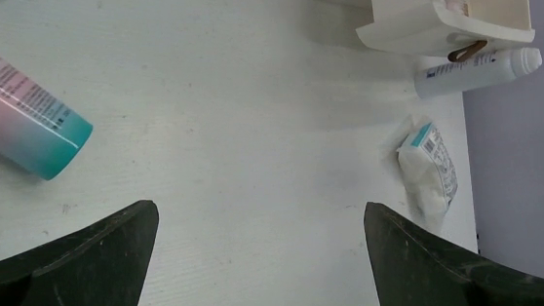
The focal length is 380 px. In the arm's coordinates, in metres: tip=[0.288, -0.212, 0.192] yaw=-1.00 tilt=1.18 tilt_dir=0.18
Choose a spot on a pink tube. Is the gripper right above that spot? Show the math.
Pink tube: pixel (21, 114)
Spot straight below the gripper: (105, 215)
Gap right in the picture ≈ -0.063 m
Gap up in the picture ≈ 0.054 m
Picture right, in the arm's axes = (cos(yaw), sin(yaw)) = (cos(-1.00), sin(-1.00)) = (0.540, -0.841)
Picture up, in the arm's axes = (-sin(yaw), cos(yaw)) = (0.841, 0.540)
Move = gap right × picture right + gap up × picture up = -0.063 × (0.540, -0.841) + 0.054 × (0.841, 0.540) = (0.011, 0.082) m
Target = tip + move = (0.288, -0.212) + (0.011, 0.082) = (0.299, -0.130) m
Length of the move = √(0.011² + 0.082²) = 0.083 m
Lined up (within 0.02 m)? 0.083 ≥ 0.02, so no
